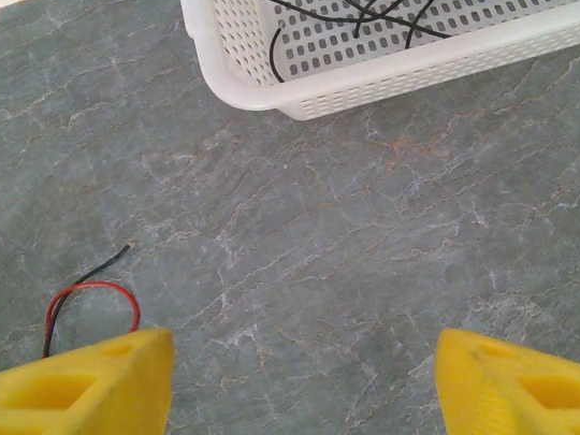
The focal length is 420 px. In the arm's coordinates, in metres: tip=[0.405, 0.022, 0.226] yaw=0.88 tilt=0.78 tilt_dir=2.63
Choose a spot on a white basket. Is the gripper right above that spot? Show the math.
White basket: at (549, 27)
Spot straight below the gripper: (358, 333)
Gap right in the picture ≈ 0.113 m
Gap up in the picture ≈ 0.154 m
Picture right, in the arm's axes = (cos(yaw), sin(yaw)) = (cos(0.88), sin(0.88)) = (0.637, 0.771)
Picture up, in the arm's axes = (-sin(yaw), cos(yaw)) = (-0.771, 0.637)
Move = gap right × picture right + gap up × picture up = 0.113 × (0.637, 0.771) + 0.154 × (-0.771, 0.637) = (-0.047, 0.185) m
Goal = tip + move = (0.405, 0.022) + (-0.047, 0.185) = (0.358, 0.207) m
Length of the move = √((-0.047)² + 0.185²) = 0.191 m
Lined up (within 0.02 m)? 0.191 ≥ 0.02, so no
